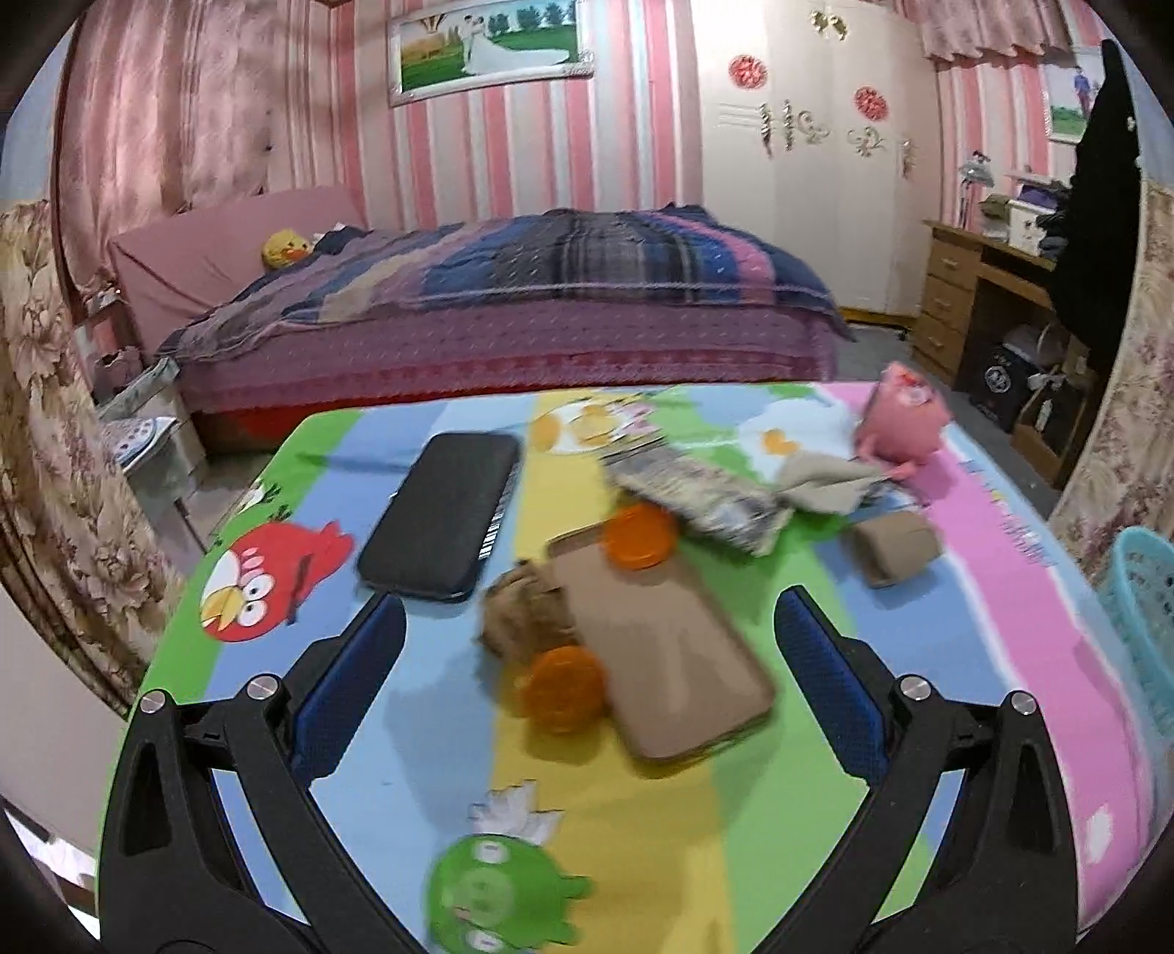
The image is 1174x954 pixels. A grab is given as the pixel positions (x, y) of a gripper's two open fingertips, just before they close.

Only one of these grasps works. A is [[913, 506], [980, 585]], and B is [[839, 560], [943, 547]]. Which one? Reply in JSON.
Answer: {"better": "B", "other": "misses"}

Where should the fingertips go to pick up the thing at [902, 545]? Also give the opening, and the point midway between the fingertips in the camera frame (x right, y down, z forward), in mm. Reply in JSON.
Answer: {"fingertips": [[885, 505], [949, 589]], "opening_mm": 83, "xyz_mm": [218, 51, 239]}

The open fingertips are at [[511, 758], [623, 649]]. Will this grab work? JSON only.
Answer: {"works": true}

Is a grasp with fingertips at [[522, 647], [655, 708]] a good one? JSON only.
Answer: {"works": false, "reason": "blocked"}

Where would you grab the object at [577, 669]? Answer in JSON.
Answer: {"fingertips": [[501, 712], [630, 686]]}

